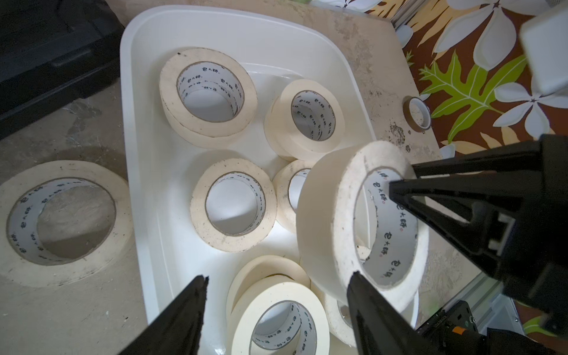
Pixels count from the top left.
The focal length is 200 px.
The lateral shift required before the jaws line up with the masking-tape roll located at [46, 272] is 22 cm to the left.
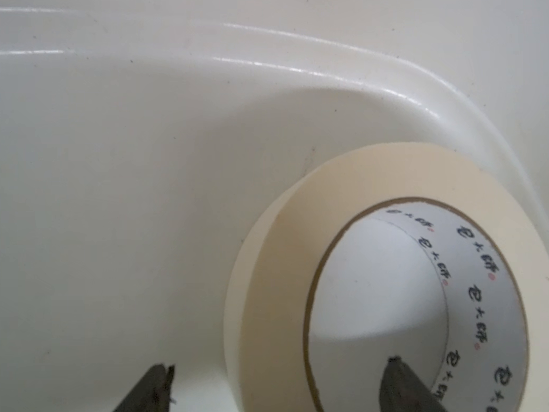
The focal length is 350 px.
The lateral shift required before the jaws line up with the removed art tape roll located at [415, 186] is 4 cm to the right.
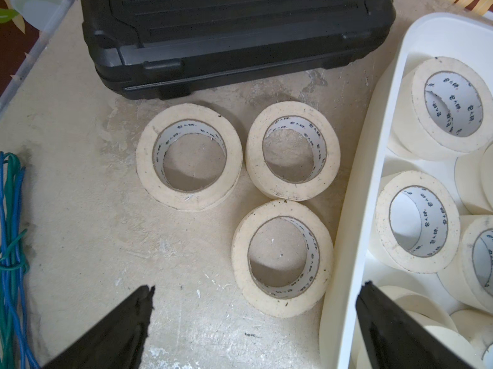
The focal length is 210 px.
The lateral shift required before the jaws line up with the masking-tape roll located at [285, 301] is 3 cm to the right.
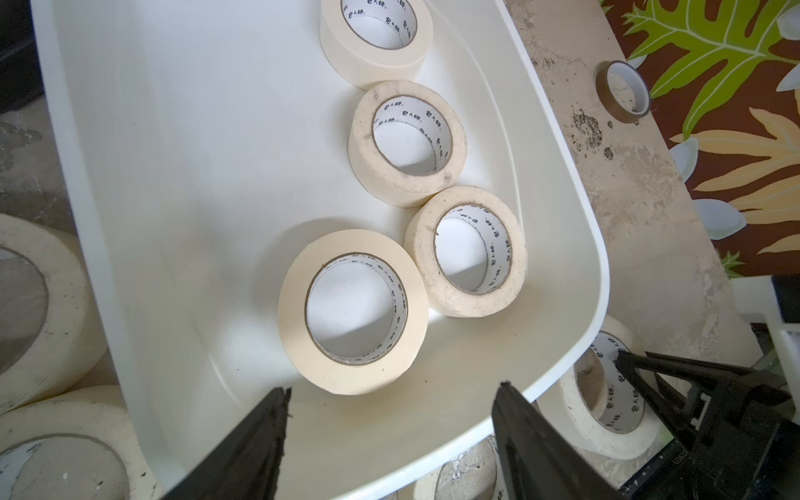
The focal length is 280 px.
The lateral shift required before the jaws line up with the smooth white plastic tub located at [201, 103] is 17 cm to the left.
